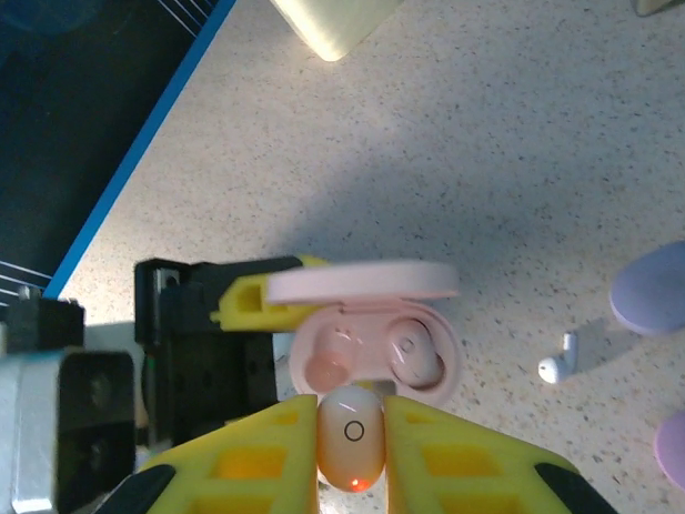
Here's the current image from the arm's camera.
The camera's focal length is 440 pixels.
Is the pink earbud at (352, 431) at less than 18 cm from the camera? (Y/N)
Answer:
Y
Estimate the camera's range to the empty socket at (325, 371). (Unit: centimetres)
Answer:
I'd say 15.1 cm.
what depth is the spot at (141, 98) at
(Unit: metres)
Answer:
It's roughly 0.657 m from the lens.
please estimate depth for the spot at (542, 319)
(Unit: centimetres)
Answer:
It's roughly 27.4 cm from the lens.
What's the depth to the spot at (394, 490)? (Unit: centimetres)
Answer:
6.7 cm from the camera.
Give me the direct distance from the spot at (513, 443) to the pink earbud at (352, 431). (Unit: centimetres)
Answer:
3.1 cm
